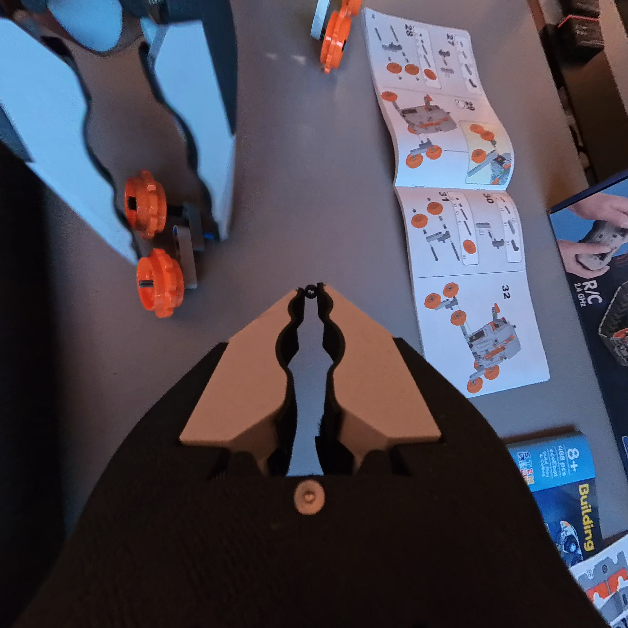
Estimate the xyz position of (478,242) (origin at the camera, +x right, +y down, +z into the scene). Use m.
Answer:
(0.147, -0.064, 0.235)

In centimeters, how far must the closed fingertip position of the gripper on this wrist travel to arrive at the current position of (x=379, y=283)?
8.1

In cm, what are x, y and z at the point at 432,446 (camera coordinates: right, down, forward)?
(2.8, 3.2, 6.3)

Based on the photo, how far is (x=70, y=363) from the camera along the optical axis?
153 mm

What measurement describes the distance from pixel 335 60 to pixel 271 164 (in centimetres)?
10.1

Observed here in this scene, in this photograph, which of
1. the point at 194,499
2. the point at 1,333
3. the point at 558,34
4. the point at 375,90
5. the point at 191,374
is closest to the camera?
the point at 194,499

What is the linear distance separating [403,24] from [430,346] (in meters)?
0.315

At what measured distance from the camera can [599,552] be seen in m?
0.220

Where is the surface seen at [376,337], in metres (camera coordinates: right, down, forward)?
(0.023, 0.009, 0.097)

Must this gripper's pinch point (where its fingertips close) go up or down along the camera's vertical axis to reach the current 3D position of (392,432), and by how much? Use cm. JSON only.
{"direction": "down", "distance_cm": 4.3}

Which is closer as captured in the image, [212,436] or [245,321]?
[212,436]

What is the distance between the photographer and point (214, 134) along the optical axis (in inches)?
5.22

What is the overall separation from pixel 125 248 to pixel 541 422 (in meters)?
0.341

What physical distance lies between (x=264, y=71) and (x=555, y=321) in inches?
13.46

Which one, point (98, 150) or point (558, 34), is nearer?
point (98, 150)

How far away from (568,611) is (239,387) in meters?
0.076

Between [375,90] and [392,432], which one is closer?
[392,432]

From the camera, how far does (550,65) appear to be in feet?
1.070

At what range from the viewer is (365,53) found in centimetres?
24.5

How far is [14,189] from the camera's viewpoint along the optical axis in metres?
0.147

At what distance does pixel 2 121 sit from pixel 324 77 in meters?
0.227

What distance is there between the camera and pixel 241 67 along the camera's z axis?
21.1 cm

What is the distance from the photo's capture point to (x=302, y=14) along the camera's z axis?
23.4cm

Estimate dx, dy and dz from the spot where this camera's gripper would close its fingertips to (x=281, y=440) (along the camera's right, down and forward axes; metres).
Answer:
(-0.008, 0.049, -0.077)

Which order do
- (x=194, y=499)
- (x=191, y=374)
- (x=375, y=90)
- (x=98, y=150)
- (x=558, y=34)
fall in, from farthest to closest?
1. (x=558, y=34)
2. (x=375, y=90)
3. (x=98, y=150)
4. (x=191, y=374)
5. (x=194, y=499)

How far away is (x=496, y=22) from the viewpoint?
0.984ft

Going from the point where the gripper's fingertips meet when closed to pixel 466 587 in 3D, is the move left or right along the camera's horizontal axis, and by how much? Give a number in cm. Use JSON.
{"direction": "right", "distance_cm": 2.5}
